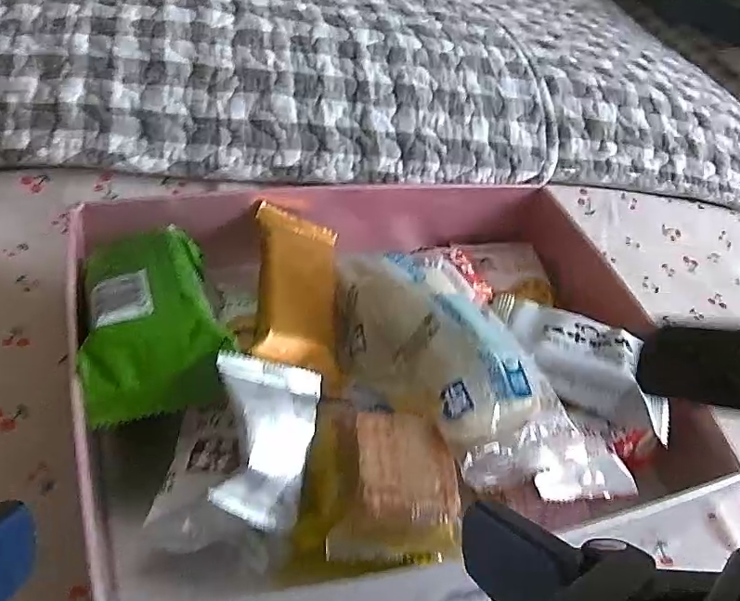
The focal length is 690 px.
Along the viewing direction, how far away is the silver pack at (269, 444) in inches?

about 8.3 in

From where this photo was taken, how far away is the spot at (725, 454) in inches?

about 10.2 in

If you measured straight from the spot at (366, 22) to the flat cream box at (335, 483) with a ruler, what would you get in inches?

I'd need a view that shows the flat cream box, and this one doesn't.

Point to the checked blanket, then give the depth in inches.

(255, 31), 15.6 in

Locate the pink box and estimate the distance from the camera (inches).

(582, 251), 13.6 in

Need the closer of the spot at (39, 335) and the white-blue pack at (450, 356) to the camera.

the white-blue pack at (450, 356)

